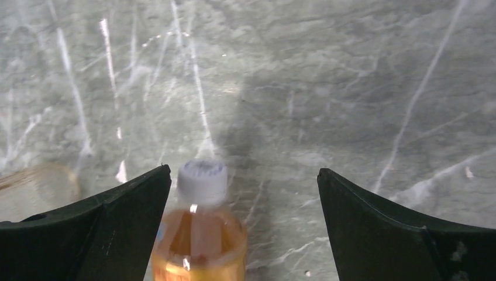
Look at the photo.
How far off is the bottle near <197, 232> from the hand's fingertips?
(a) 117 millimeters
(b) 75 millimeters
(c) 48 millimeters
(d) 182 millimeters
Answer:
(c)
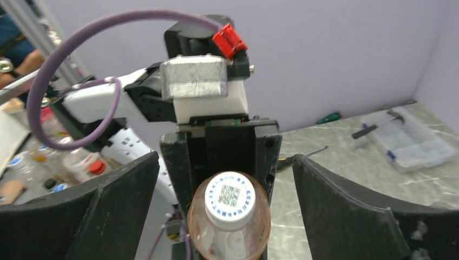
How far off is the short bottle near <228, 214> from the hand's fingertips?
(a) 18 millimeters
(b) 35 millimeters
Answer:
(b)
